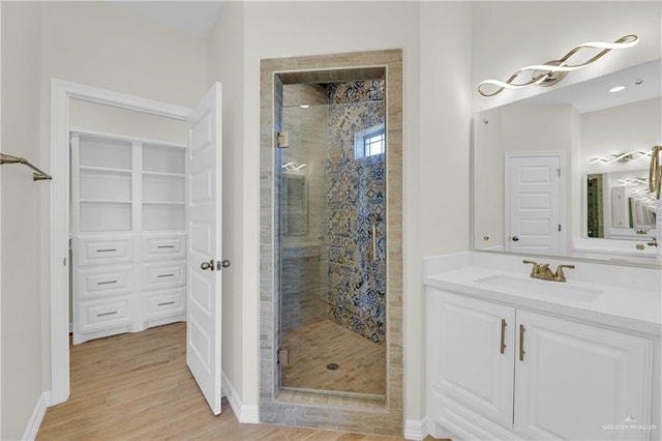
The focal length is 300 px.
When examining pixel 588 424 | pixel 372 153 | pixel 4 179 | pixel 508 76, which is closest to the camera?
pixel 588 424

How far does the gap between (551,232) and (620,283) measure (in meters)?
0.39

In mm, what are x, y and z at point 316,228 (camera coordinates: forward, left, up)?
(2475, 125, -64)

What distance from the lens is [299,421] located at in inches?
70.9

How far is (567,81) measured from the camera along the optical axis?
1652mm

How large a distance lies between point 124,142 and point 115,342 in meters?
2.12

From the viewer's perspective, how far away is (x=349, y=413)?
1.76m

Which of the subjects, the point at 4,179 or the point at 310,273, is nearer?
the point at 4,179

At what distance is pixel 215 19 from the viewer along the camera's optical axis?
7.88ft

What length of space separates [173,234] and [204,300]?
1836mm

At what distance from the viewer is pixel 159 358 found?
266cm

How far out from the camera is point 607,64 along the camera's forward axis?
4.94 ft

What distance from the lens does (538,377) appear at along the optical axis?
1298 mm

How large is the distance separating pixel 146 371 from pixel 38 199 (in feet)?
4.96

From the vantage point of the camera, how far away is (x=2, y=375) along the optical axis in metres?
1.34

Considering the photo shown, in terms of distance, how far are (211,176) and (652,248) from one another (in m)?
2.40

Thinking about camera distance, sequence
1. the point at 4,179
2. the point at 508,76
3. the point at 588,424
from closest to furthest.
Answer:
1. the point at 588,424
2. the point at 4,179
3. the point at 508,76

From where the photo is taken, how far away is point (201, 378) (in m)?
2.12

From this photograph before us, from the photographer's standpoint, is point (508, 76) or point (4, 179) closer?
point (4, 179)

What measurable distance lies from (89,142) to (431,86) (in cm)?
346

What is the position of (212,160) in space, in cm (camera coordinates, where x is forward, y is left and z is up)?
(190, 75, 38)

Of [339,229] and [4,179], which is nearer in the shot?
[4,179]

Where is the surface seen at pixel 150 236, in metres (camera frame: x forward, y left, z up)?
(3.38, 2.05, -0.18)
